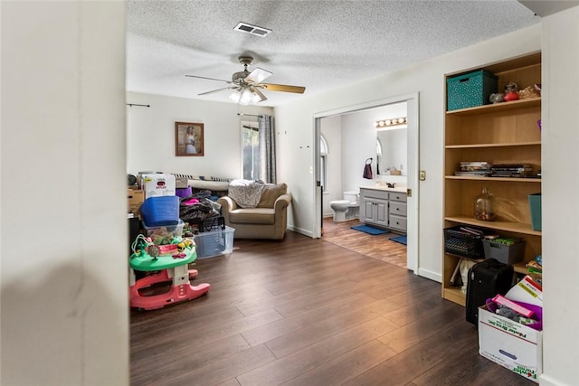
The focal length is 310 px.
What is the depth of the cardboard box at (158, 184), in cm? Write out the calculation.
Opposite edges: (142, 186), (175, 186)
Actual span ~ 36.0 cm
Span in the image = 175 - 142 = 33 px
Depth = focal length * actual span / span in the image = 310 * 36.0 / 33 = 338.2 cm
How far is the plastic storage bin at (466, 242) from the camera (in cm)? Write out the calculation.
Opposite edges: (443, 242), (482, 242)
Actual span ~ 33.1 cm
Span in the image = 482 - 443 = 39 px
Depth = focal length * actual span / span in the image = 310 * 33.1 / 39 = 263.1 cm
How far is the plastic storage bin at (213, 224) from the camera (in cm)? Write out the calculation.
Opposite edges: (198, 226), (225, 222)
Actual span ~ 37.4 cm
Span in the image = sqrt((225 - 198)**2 + (226 - 222)**2) = 27 px
Depth = focal length * actual span / span in the image = 310 * 37.4 / 27 = 429.4 cm
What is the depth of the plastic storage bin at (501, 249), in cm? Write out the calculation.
Opposite edges: (483, 247), (524, 251)
Actual span ~ 32.8 cm
Span in the image = sqrt((524 - 483)**2 + (251 - 247)**2) = 41 px
Depth = focal length * actual span / span in the image = 310 * 32.8 / 41 = 248.0 cm
